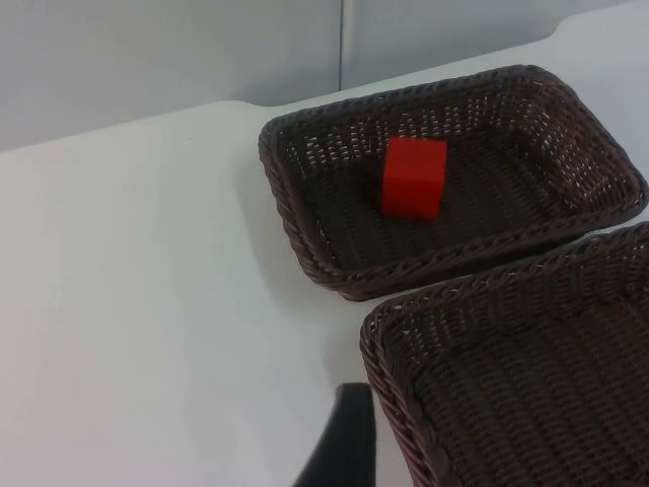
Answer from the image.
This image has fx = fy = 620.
Which is nearer in depth, the surface at (450, 88) or the surface at (424, 342)? The surface at (450, 88) and the surface at (424, 342) differ in depth, and the closer of them is the surface at (424, 342).
is the surface at (255, 64) more distant from the lens than the surface at (603, 337)
Answer yes or no. Yes.
So how far away from us is the surface at (231, 162) in this picture? The camera is separated from the surface at (231, 162) by 61.5 cm.
If I drew a straight line from the surface at (570, 306) to the surface at (231, 162), how long would it be? The Euclidean distance from the surface at (570, 306) to the surface at (231, 162) measures 33.8 cm.
Camera distance of the surface at (48, 289)? The surface at (48, 289) is at a depth of 52.4 cm.
